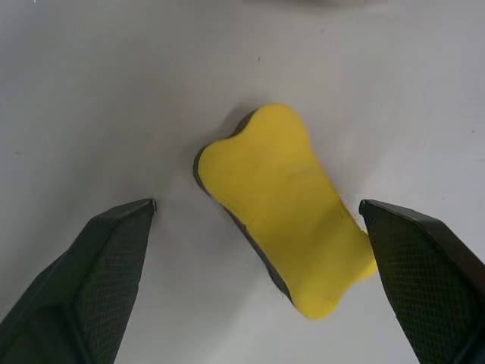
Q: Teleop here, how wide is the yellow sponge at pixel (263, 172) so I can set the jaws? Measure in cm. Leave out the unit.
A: 3.4
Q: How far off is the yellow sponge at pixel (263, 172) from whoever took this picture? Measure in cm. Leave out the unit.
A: 9.4
